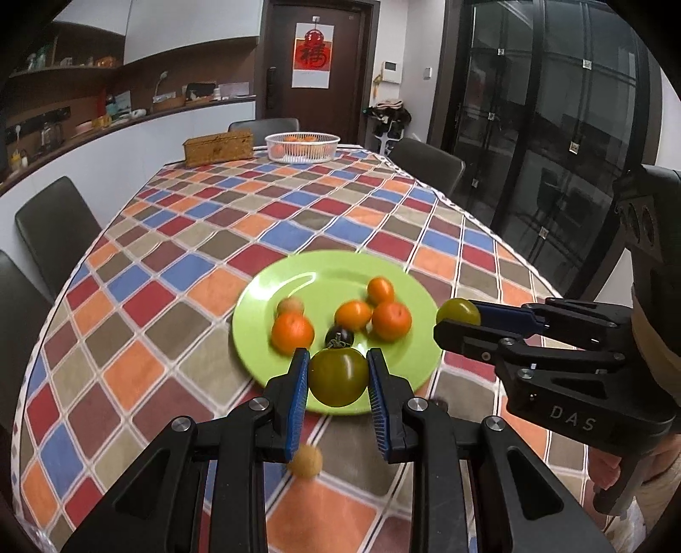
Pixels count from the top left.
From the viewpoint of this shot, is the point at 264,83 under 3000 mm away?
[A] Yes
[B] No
[A] Yes

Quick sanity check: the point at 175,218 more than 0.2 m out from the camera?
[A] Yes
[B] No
[A] Yes

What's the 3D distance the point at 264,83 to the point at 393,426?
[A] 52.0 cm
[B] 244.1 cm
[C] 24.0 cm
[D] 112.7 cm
[B] 244.1 cm

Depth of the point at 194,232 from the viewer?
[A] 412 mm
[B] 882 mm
[A] 412 mm

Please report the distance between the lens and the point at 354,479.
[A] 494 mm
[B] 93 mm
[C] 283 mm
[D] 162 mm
[D] 162 mm

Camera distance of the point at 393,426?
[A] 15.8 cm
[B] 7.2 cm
[B] 7.2 cm

